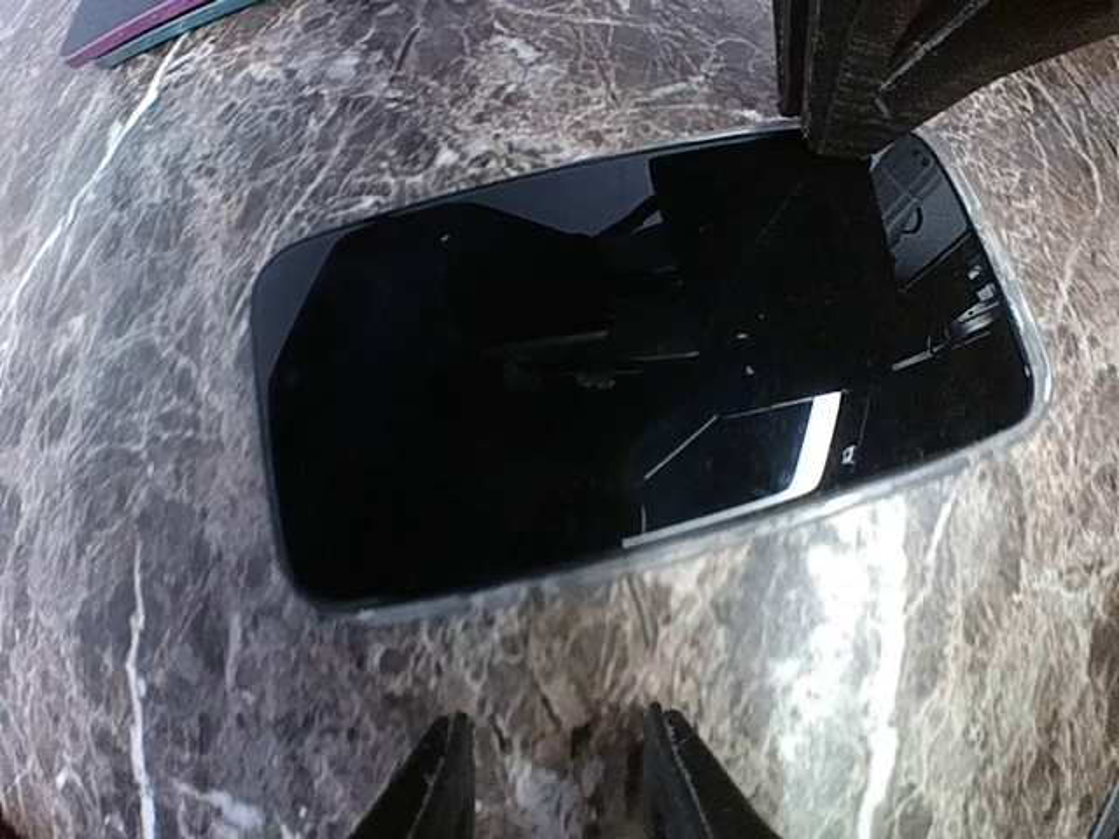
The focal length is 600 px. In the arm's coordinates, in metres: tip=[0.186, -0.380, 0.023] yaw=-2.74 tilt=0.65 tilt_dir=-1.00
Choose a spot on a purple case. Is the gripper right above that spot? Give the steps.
Purple case: at (107, 25)
Where the gripper would land: (566, 724)
Error right in the image ≈ -0.160 m
Error up in the image ≈ 0.211 m
Image right, in the arm's axes = (cos(yaw), sin(yaw)) = (cos(-2.74), sin(-2.74)) = (-0.920, -0.391)
Image up, in the arm's axes = (-sin(yaw), cos(yaw)) = (0.391, -0.920)
Move = error right × image right + error up × image up = -0.160 × (-0.920, -0.391) + 0.211 × (0.391, -0.920) = (0.230, -0.132) m
Goal = tip + move = (0.186, -0.380) + (0.230, -0.132) = (0.416, -0.512) m
Length of the move = √(0.230² + (-0.132)²) = 0.265 m
Lined up (within 0.02 m)? 0.265 ≥ 0.02, so no
